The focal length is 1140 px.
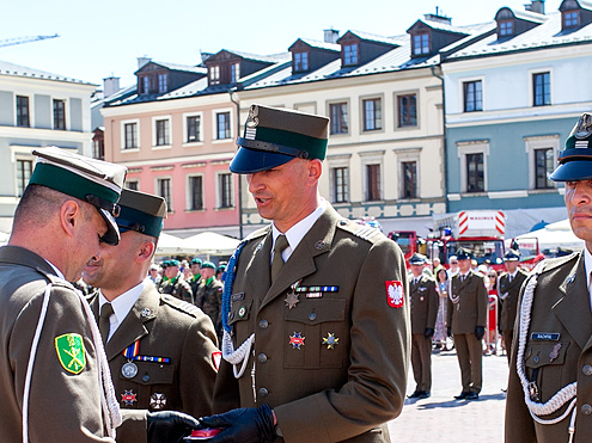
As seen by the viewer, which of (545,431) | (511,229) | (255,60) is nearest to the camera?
(545,431)

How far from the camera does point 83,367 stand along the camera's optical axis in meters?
3.15

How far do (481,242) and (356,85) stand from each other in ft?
59.5

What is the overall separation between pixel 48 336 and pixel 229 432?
96 cm

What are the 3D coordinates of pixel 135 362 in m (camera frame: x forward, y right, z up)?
(4.53, -0.64, -0.56)

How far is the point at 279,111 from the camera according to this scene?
4.28 meters

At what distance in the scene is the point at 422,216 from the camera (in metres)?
50.7

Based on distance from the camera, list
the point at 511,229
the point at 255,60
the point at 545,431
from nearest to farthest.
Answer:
1. the point at 545,431
2. the point at 511,229
3. the point at 255,60

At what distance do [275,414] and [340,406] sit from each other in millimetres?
229

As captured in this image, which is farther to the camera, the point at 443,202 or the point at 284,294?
the point at 443,202

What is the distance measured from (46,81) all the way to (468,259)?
130 feet

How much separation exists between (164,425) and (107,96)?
6509 cm

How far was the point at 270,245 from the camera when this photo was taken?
14.6 ft

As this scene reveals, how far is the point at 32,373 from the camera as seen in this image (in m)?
3.06

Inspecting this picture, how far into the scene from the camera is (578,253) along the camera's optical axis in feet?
13.3

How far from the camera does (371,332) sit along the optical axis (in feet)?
13.2

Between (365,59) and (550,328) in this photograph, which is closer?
(550,328)

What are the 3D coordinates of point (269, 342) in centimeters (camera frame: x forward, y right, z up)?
(423, -10, -45)

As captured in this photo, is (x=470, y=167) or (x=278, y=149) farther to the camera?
(x=470, y=167)

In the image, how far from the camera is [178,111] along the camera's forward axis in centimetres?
5779

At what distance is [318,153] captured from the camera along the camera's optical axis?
4.40m

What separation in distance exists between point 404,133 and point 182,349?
47.3 m

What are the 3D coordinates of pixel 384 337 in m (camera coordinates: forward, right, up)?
(4.02, 0.31, -0.41)
